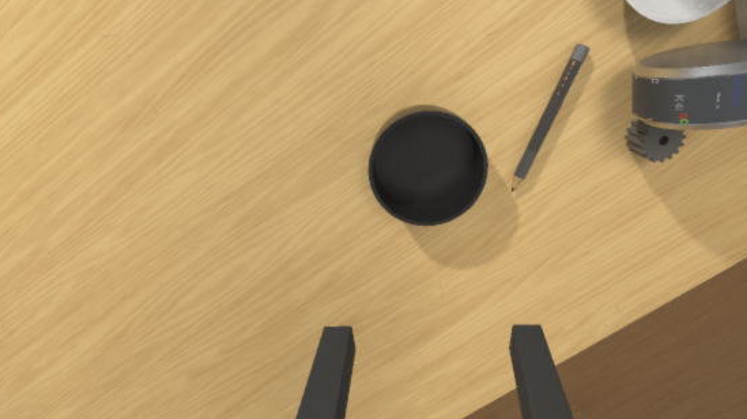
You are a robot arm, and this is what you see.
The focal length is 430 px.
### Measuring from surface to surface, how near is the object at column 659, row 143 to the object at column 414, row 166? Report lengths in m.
0.110m

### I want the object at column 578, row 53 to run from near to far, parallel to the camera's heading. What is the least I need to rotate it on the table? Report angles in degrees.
17 deg

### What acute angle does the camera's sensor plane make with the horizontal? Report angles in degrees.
23 deg

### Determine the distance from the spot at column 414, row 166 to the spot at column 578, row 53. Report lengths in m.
0.132m

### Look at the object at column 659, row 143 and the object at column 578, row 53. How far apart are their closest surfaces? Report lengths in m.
0.057m

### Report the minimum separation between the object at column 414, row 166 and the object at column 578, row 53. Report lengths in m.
0.029m

